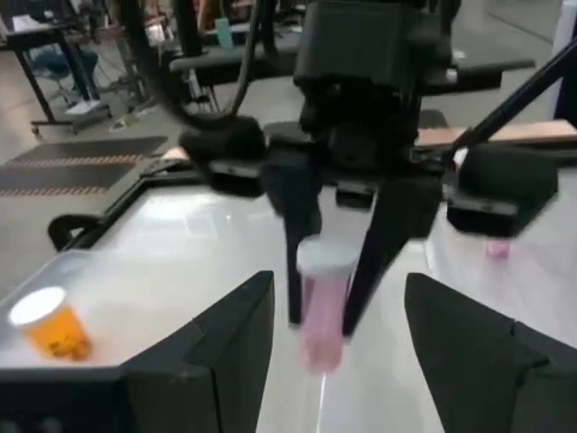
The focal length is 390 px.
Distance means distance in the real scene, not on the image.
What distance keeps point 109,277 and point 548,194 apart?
471 millimetres

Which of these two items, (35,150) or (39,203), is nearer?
(39,203)

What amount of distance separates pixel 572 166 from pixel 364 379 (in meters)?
0.463

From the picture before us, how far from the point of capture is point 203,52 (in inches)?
35.84

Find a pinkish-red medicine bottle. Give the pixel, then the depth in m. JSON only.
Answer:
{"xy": [325, 315], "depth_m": 0.175}

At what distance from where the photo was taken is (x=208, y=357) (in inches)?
2.41

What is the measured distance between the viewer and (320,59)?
0.557 feet

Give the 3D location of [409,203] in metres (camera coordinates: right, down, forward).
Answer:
(0.057, -0.006, 0.181)

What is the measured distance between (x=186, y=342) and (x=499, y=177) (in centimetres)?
16.2

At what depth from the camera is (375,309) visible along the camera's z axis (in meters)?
0.378

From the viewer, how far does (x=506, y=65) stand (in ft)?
2.682

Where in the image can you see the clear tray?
[4,315]

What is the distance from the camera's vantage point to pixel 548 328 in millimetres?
326

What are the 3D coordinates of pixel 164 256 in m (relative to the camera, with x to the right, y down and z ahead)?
(-0.159, 0.052, 0.507)

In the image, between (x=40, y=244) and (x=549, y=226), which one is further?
(x=40, y=244)

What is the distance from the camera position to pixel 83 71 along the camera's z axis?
4001mm

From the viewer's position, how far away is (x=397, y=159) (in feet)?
0.621

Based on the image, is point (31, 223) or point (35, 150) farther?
point (35, 150)

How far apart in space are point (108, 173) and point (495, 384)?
319.0 cm

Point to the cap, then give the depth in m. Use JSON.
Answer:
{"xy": [325, 267], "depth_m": 0.167}
